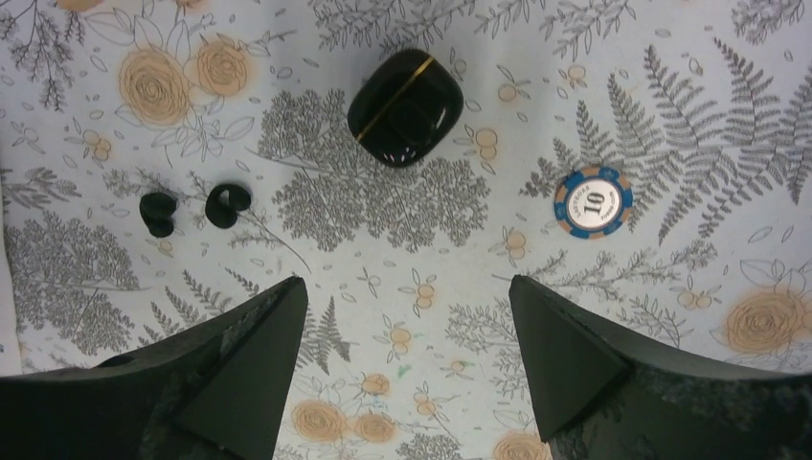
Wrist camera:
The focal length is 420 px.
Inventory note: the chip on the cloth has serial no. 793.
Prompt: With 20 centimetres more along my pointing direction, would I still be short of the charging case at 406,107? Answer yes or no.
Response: no

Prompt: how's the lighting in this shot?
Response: It's fairly dim, with the corners darker than the middle.

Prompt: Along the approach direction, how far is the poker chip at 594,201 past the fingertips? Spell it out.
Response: seven centimetres

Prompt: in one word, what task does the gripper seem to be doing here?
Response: Grasping

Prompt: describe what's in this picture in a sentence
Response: Two dark gripper fingers reach over a floral-patterned cloth holding a glossy black rounded case, two small black earbud-like pieces and a blue and tan chip marked 10.

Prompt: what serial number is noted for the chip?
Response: The chip's serial number is 793.

